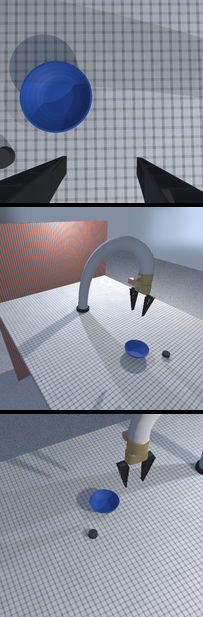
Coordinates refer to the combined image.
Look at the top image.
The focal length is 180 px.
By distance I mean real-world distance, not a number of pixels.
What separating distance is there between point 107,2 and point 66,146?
0.931ft

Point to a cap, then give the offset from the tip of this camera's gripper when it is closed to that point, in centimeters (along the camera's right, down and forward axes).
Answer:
(2, 157), offset (-17.3, 4.0, 16.0)

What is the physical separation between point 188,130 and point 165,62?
0.14 metres

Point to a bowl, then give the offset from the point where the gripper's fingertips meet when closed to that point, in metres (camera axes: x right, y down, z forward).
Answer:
[55,96], offset (-0.084, -0.067, 0.171)

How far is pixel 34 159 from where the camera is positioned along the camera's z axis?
33.2cm

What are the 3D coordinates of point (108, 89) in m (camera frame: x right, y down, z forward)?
(0.013, -0.022, 0.331)

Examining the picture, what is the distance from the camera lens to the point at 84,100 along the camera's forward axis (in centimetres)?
31.9

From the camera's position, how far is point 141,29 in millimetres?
332

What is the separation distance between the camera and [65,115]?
327 millimetres

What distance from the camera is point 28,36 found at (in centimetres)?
34.1

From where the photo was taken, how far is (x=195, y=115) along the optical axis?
0.32 meters

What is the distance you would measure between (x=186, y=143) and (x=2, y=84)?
36.0 centimetres

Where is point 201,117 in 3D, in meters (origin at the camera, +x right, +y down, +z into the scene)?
(0.189, 0.030, 0.321)

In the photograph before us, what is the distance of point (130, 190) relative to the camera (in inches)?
12.68

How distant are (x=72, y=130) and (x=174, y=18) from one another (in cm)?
29.0

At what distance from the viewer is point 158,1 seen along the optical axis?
13.08 inches
